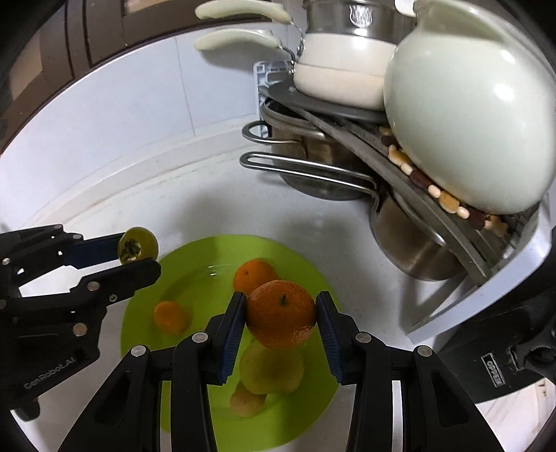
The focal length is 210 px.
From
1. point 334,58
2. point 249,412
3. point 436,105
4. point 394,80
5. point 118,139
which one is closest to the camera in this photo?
point 436,105

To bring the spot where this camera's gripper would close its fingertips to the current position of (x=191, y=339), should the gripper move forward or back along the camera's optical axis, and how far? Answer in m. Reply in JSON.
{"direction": "back", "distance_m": 0.055}

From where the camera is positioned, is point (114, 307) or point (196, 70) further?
point (196, 70)

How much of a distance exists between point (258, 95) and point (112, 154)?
0.942ft

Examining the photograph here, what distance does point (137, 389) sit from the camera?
4.3cm

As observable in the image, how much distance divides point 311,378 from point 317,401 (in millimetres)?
22

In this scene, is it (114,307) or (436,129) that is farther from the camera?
(114,307)

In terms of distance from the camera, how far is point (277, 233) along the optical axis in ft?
0.854

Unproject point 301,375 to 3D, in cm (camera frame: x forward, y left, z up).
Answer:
(13.2, -1.4, -9.8)

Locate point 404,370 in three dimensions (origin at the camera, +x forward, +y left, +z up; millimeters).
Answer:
(60, -47, -50)

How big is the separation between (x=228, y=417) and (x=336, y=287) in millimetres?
167

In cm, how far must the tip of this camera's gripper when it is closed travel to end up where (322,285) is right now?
7.7

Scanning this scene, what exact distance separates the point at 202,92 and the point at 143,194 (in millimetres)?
206

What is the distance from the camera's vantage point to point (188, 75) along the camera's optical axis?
0.248m

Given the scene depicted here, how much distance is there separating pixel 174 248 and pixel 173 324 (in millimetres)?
113

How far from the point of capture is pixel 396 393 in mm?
145

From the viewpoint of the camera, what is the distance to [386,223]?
21.7 centimetres

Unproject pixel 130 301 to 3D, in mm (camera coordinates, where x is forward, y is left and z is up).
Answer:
(181, 161, -67)

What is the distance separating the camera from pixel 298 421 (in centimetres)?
12.3

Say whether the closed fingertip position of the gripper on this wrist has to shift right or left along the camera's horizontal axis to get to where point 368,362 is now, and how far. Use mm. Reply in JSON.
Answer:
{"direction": "right", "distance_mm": 29}

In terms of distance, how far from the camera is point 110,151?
27.5 cm

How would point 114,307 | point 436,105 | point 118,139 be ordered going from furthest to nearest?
point 118,139
point 114,307
point 436,105

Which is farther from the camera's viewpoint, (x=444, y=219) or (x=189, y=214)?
(x=189, y=214)

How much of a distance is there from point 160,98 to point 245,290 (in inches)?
13.20

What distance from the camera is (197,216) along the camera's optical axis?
0.281 meters

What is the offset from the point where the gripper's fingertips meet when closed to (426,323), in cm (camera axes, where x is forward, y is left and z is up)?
(0.3, -11.5, -3.1)

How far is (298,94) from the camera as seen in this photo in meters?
0.224
